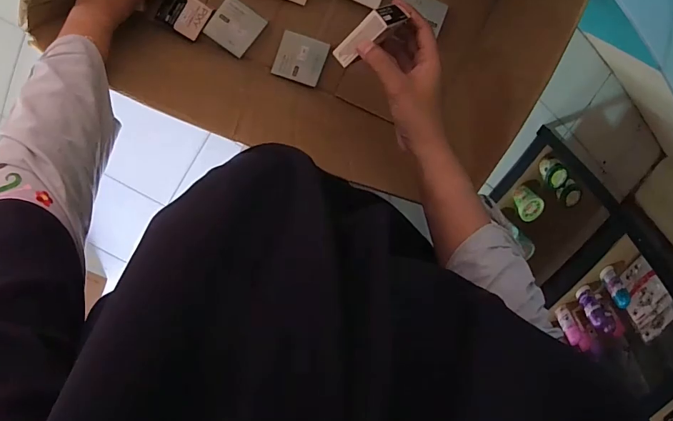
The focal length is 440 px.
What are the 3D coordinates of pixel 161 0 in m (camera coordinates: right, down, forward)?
(-0.228, -0.287, 0.514)

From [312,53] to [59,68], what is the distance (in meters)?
0.350

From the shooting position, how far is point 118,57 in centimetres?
45.1

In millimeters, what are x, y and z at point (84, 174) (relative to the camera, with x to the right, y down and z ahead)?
(-195, -27, 301)

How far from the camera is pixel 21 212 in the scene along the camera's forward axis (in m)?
0.226

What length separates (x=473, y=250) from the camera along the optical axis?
37.1cm

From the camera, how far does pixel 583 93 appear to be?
1170mm

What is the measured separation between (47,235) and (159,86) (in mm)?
278

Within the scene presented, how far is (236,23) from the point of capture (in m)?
0.536

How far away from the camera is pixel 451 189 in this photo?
0.385 m

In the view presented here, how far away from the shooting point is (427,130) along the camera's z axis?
0.378m

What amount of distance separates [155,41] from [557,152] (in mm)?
1094

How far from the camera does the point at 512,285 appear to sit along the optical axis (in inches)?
14.36

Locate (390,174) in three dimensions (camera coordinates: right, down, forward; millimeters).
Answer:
(67, -43, 538)

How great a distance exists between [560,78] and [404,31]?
0.980 meters

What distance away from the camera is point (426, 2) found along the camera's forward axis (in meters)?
0.554
